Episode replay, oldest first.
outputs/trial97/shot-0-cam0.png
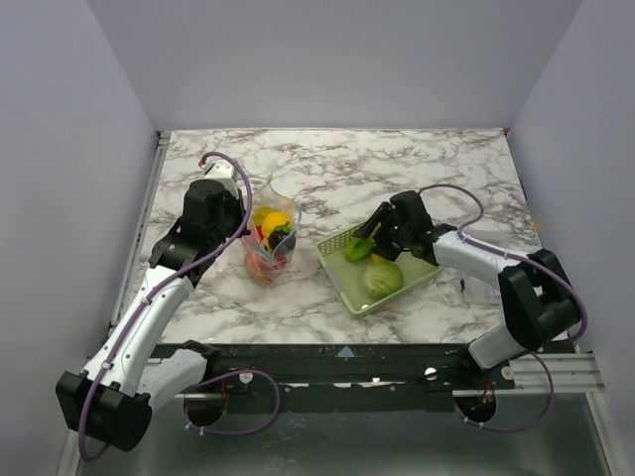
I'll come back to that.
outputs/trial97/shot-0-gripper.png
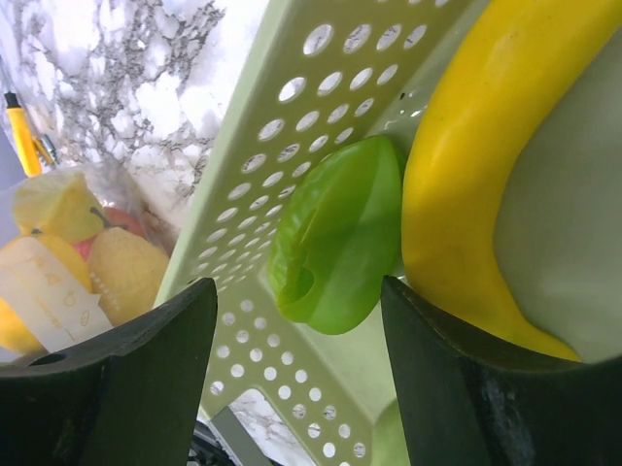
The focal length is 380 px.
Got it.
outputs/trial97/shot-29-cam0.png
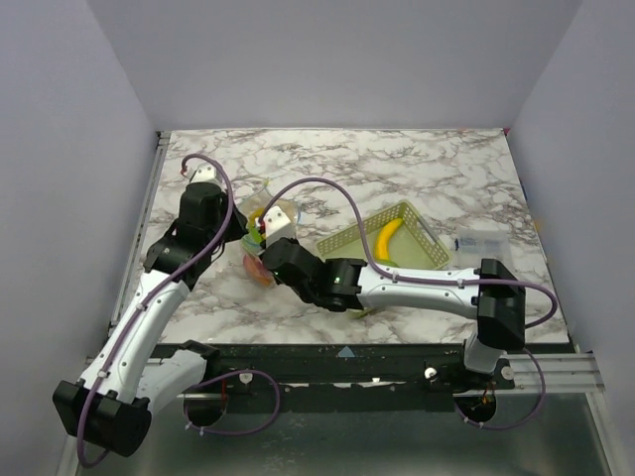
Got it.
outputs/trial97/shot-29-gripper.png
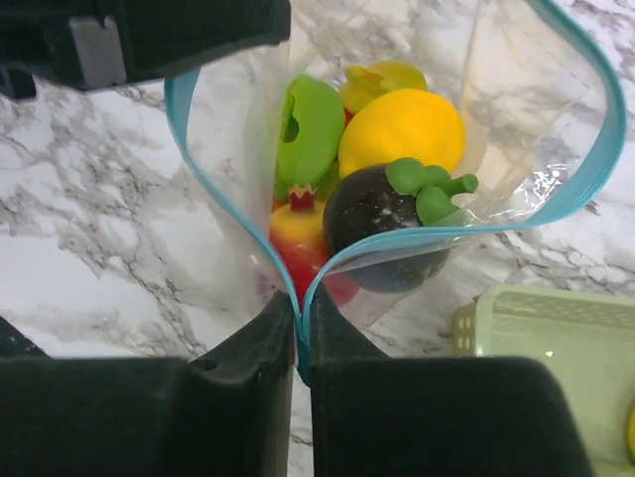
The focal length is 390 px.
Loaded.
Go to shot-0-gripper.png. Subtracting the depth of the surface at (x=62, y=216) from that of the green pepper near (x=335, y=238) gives -135mm.
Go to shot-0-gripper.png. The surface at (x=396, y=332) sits 120mm from the camera.
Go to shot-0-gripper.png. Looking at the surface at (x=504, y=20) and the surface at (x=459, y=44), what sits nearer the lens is the surface at (x=504, y=20).
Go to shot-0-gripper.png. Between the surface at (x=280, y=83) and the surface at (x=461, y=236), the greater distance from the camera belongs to the surface at (x=461, y=236).
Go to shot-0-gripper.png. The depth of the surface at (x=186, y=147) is 270mm.
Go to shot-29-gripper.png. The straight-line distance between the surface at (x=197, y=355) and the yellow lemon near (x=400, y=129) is 234mm.
